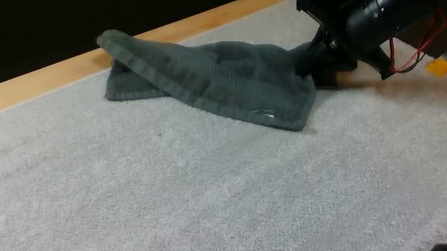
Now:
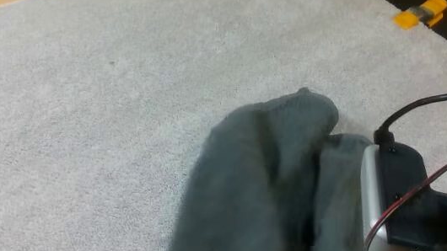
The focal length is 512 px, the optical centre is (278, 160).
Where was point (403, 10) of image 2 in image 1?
[435, 58]
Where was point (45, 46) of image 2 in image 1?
[98, 124]
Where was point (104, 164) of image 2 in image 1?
[156, 233]
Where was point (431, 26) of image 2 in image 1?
out of view
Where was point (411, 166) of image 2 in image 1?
moved
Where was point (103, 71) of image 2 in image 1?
[151, 142]
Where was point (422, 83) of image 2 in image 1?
out of view
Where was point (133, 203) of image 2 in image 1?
out of view
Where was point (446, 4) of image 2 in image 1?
out of view
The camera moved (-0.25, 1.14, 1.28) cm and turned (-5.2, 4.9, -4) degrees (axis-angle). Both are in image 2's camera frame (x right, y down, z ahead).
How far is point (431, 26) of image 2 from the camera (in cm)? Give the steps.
In image 1: out of view, so can't triangulate
Depth by eye ≈ 76.7 cm
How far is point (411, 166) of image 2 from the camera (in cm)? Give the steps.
In image 1: it moved, so can't triangulate
Depth by eye ≈ 25.9 cm
